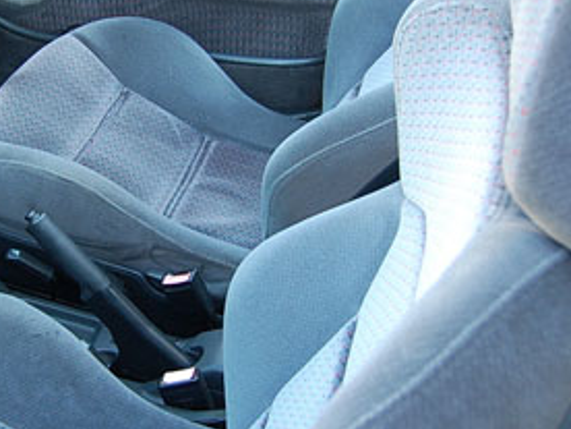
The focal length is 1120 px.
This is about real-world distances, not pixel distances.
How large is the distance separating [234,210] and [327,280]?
2.78 ft

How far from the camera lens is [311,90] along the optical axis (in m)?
2.46

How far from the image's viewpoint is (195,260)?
73.9 inches

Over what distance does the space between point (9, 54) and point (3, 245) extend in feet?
2.47

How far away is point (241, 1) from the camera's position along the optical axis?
244cm

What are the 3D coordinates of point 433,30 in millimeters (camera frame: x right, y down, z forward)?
(126, -160, 994)

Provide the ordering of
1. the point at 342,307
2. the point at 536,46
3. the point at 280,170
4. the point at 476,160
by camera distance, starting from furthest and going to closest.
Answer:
1. the point at 280,170
2. the point at 342,307
3. the point at 476,160
4. the point at 536,46

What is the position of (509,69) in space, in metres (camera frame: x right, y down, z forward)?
(0.16, -0.11, 0.84)

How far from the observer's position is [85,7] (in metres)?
2.52

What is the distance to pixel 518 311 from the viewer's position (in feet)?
2.32

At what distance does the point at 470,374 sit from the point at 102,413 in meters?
0.75

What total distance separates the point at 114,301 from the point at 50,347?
1.37ft

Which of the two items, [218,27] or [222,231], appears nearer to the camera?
[222,231]

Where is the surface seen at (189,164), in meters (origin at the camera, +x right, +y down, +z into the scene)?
(-0.18, -0.09, 2.11)

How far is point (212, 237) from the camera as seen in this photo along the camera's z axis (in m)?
1.94

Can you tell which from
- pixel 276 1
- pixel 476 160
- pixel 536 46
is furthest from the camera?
pixel 276 1

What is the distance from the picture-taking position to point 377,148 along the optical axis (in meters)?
1.58

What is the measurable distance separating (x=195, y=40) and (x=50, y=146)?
66 cm

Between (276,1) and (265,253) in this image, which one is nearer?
(265,253)

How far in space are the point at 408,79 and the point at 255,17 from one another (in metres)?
1.46

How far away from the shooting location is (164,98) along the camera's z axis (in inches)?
86.1

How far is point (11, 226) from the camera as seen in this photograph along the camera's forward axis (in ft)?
6.32

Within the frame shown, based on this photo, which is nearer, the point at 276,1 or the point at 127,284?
the point at 127,284
